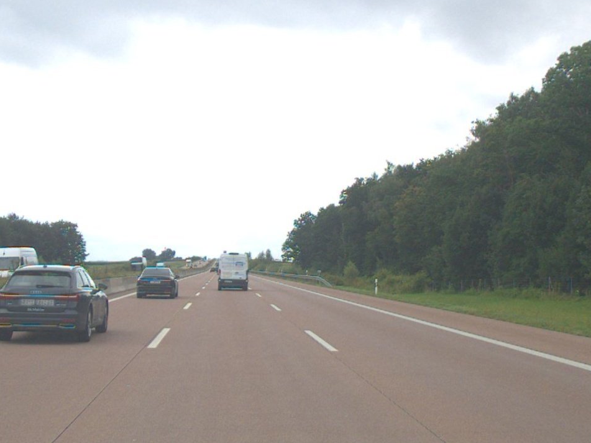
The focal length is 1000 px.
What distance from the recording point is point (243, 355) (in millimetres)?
17869

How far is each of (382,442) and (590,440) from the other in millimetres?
1970

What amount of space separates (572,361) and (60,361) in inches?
344

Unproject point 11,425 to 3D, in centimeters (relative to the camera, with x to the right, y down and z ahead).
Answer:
(-273, 187, 945)

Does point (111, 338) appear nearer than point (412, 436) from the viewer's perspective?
No

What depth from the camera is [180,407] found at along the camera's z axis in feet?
36.1

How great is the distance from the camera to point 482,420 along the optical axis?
10.4m

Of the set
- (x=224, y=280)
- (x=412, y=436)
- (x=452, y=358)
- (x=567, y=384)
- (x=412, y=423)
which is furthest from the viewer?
(x=224, y=280)

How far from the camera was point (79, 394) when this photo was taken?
39.0ft

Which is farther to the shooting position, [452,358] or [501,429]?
[452,358]

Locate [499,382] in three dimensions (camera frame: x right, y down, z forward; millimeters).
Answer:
(2859, 2148, 14127)

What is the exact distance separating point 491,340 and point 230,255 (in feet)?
143

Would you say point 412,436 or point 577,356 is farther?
point 577,356

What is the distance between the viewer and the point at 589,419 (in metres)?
10.5

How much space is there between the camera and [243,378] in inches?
552

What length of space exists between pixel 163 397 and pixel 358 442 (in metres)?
3.49

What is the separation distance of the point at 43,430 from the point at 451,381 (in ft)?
22.1

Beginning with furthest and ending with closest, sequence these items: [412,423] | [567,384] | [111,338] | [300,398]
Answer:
1. [111,338]
2. [567,384]
3. [300,398]
4. [412,423]

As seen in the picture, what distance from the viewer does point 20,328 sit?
16.7 m

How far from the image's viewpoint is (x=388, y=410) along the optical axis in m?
11.1

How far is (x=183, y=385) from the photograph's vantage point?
512 inches

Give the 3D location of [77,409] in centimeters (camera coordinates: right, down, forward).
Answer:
(-235, 193, 1067)

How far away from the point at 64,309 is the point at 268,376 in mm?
4552
